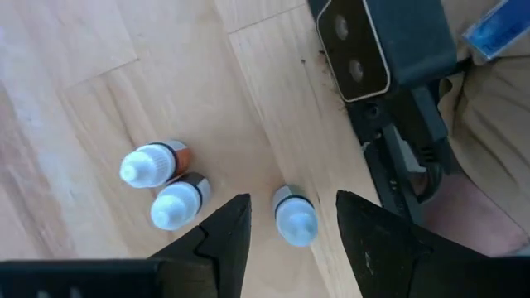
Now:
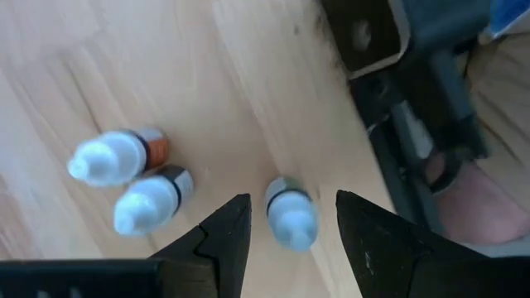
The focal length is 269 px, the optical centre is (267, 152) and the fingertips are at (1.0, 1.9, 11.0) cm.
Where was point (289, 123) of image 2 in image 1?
[294, 139]
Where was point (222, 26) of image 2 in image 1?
[239, 55]
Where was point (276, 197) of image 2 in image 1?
[283, 202]
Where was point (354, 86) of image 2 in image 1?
[350, 109]
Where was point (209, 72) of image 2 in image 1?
[227, 94]
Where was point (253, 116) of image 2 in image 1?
[264, 132]
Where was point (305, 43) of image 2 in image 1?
[310, 72]
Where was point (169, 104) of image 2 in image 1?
[192, 120]
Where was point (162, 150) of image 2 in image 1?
[186, 159]
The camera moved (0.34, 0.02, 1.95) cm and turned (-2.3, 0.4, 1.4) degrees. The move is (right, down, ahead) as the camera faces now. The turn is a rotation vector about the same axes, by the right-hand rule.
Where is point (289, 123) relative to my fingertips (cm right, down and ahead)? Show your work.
Same point in image 1: (294, 139)
Lens distortion: small
Without the rotation = (294, 139) rotated by (2.3, -0.4, -1.4) degrees = (292, 128)
Parallax in y = 128 - 123 = 5 px, too small to triangulate
Depth by eye ≈ 12.3 cm
Right of the camera = (x - centre x) · depth / focal length = (289 - 267) · 12.3 / 269 = 1.0 cm
Down from the camera = (y - centre y) · depth / focal length = (123 - 152) · 12.3 / 269 = -1.3 cm
From the fingertips = (right, down, depth) - fingertips = (1.0, -1.3, 12.3) - (1.0, 1.9, 11.0) = (0.0, -3.2, 1.3) cm
Is that point where the fingertips would close? no
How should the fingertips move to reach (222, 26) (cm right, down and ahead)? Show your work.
Same point in image 1: (239, 55)
Lens distortion: small, but the point shifts too little to triangulate reliably
Depth by eye ≈ 11.6 cm
Right of the camera = (x - centre x) · depth / focal length = (222 - 267) · 11.6 / 269 = -1.9 cm
Down from the camera = (y - centre y) · depth / focal length = (26 - 152) · 11.6 / 269 = -5.4 cm
From the fingertips = (right, down, depth) - fingertips = (-1.9, -5.4, 11.6) - (1.0, 1.9, 11.0) = (-2.9, -7.3, 0.6) cm
Is that point where the fingertips would close? no
